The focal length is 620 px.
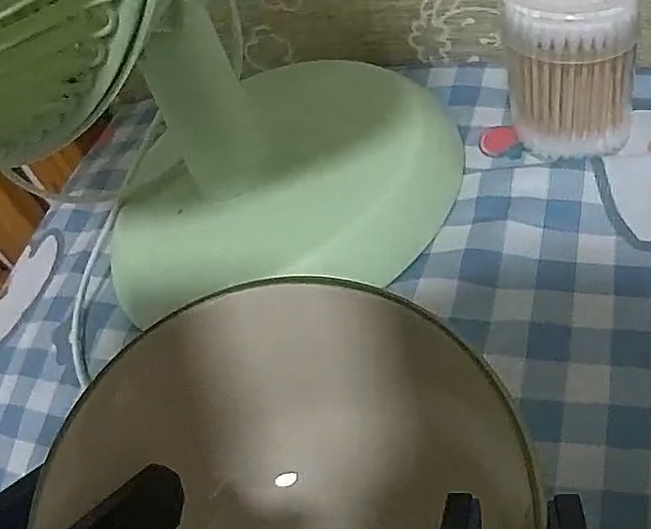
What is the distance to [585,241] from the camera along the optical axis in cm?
22.0

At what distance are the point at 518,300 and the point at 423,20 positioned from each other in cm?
17.1

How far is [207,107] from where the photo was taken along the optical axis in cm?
24.2

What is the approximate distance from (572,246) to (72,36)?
185mm

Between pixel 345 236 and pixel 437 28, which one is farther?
pixel 437 28

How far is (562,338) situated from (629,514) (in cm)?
6.6

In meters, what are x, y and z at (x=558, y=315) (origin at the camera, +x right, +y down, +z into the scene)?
(0.081, 0.017, 0.204)

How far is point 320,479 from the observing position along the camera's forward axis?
163 millimetres

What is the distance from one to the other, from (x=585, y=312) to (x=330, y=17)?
0.709 ft

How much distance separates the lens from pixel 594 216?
226mm

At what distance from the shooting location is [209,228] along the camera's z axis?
25.8 cm

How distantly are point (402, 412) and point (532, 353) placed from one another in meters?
0.07

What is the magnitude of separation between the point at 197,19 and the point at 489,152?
13.8cm

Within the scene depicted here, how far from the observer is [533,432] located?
18.1 centimetres

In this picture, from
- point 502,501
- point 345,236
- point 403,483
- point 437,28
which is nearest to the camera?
point 502,501

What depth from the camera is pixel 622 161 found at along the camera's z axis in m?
0.24

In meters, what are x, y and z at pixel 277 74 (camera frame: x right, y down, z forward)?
(-0.029, -0.101, 0.321)

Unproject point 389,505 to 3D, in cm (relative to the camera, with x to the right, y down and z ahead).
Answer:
(1.5, 6.2, 15.1)

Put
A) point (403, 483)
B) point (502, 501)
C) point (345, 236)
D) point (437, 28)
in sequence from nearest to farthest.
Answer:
point (502, 501) < point (403, 483) < point (345, 236) < point (437, 28)

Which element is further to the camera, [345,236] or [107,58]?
[345,236]

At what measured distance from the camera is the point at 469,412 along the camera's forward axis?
13.0cm

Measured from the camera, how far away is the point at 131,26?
125 mm
